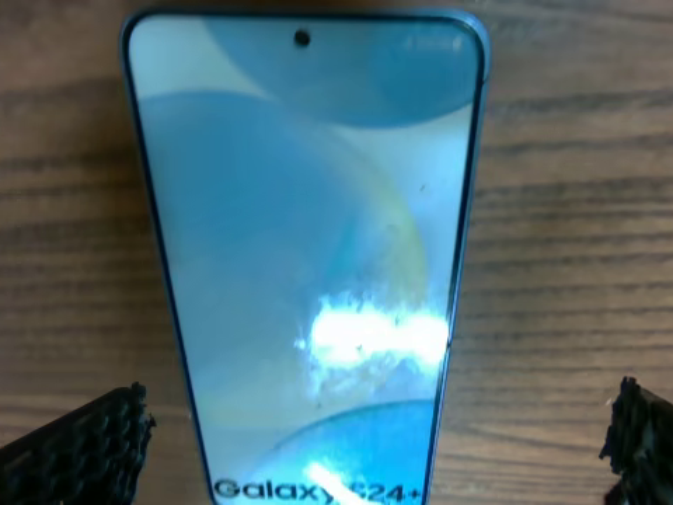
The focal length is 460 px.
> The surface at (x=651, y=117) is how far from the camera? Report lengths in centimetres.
Approximately 10.1 centimetres
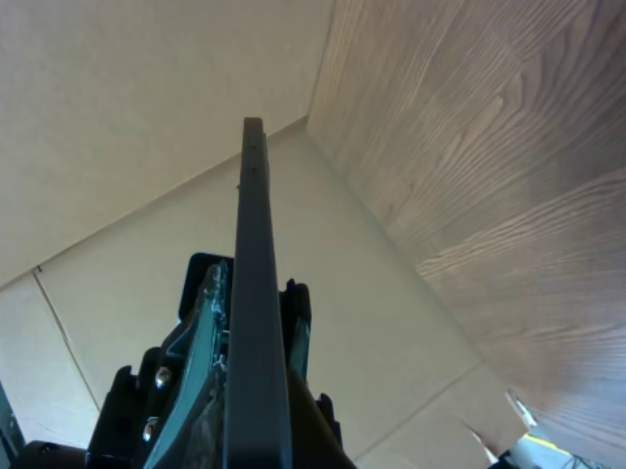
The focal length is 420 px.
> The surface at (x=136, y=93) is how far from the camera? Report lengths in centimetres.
Approximately 51.2 centimetres
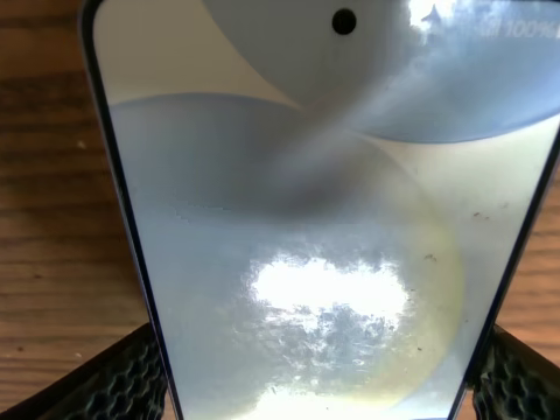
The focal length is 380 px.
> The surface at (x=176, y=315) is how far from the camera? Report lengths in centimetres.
Approximately 8.2 centimetres
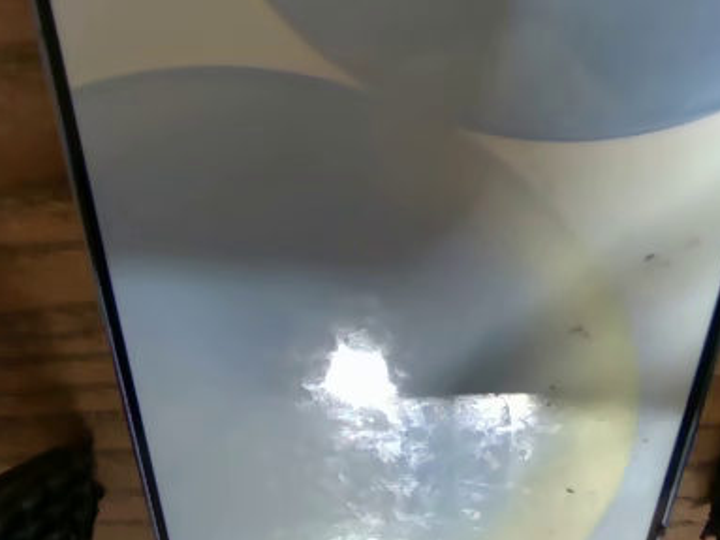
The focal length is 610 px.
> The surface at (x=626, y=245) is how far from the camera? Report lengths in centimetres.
Approximately 6.7 centimetres
